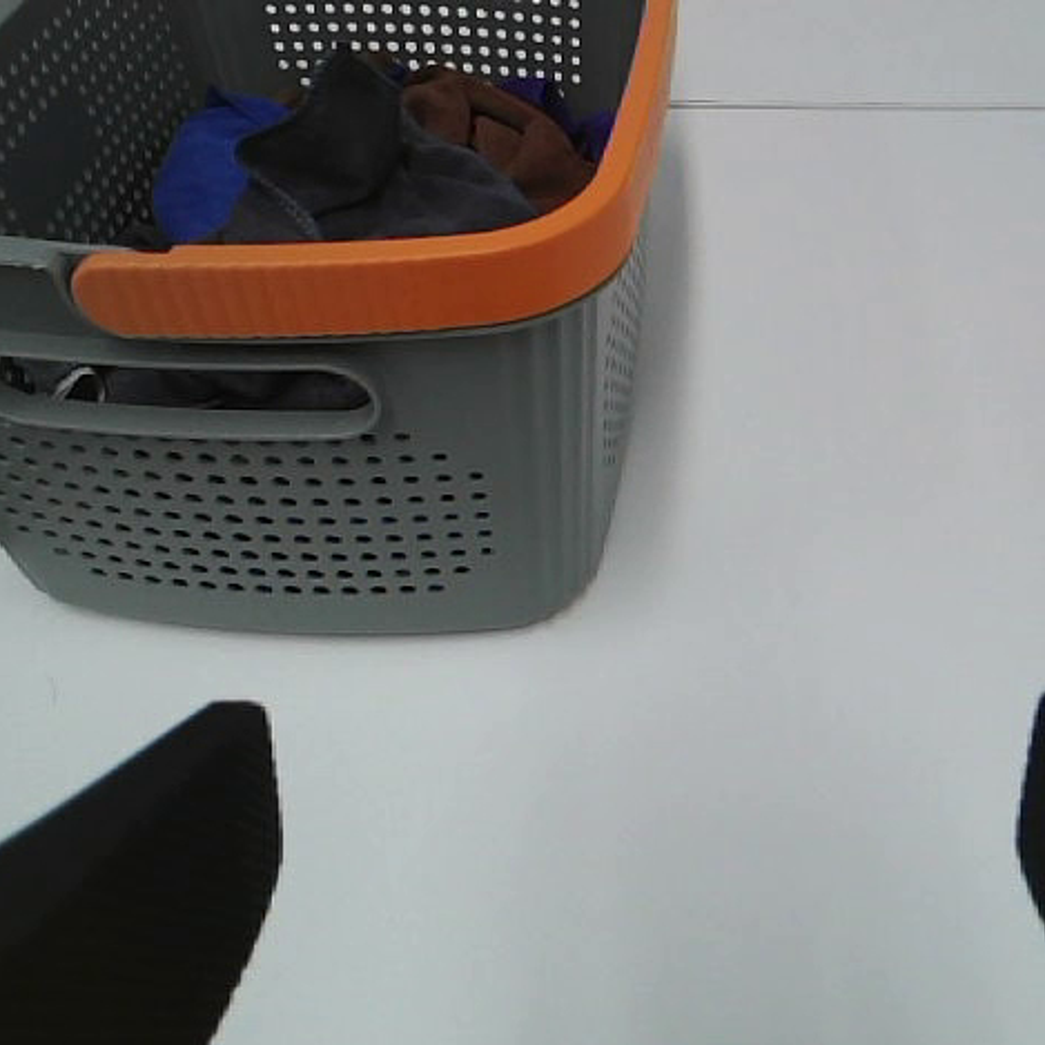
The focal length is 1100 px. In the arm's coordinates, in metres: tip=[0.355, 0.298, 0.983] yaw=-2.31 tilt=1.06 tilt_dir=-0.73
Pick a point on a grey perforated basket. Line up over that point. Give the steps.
Grey perforated basket: at (321, 491)
Going straight down, the gripper lands: below the image
Gap right in the image ≈ -0.105 m
Gap up in the image ≈ 0.173 m
Image right, in the arm's axes = (cos(yaw), sin(yaw)) = (cos(-2.31), sin(-2.31)) = (-0.674, -0.739)
Image up, in the arm's axes = (-sin(yaw), cos(yaw)) = (0.739, -0.674)
Move = gap right × image right + gap up × image up = -0.105 × (-0.674, -0.739) + 0.173 × (0.739, -0.674) = (0.199, -0.039) m
Target = tip + move = (0.355, 0.298) + (0.199, -0.039) = (0.554, 0.259) m
Length of the move = √(0.199² + (-0.039)²) = 0.203 m
Lined up to begin with (within 0.02 m)? 0.203 ≥ 0.02, so no
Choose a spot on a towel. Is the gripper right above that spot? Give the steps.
Towel: at (364, 152)
Going straight down, the gripper lands: below the image
Gap right in the image ≈ -0.118 m
Gap up in the image ≈ 0.351 m
Image right, in the arm's axes = (cos(yaw), sin(yaw)) = (cos(-2.31), sin(-2.31)) = (-0.674, -0.739)
Image up, in the arm's axes = (-sin(yaw), cos(yaw)) = (0.739, -0.674)
Move = gap right × image right + gap up × image up = -0.118 × (-0.674, -0.739) + 0.351 × (0.739, -0.674) = (0.339, -0.149) m
Target = tip + move = (0.355, 0.298) + (0.339, -0.149) = (0.694, 0.149) m
Length of the move = √(0.339² + (-0.149)²) = 0.370 m
Lined up (within 0.02 m)? 0.370 ≥ 0.02, so no
